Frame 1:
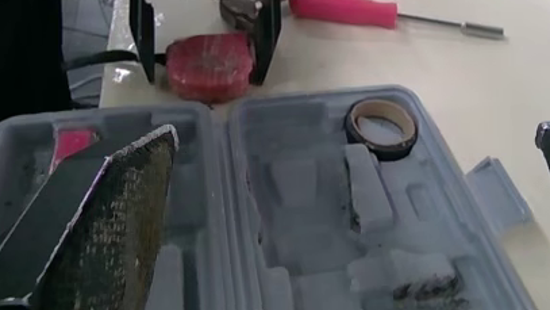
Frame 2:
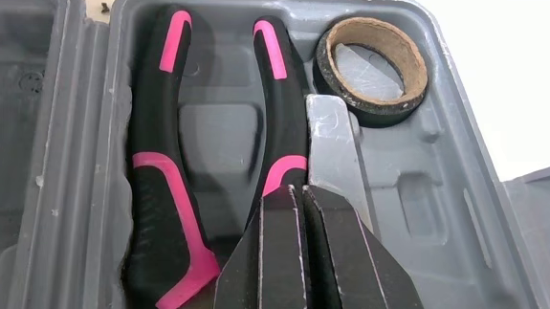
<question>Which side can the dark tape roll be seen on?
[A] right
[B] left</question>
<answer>[A]</answer>
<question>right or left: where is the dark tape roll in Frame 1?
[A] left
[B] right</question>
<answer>[B]</answer>
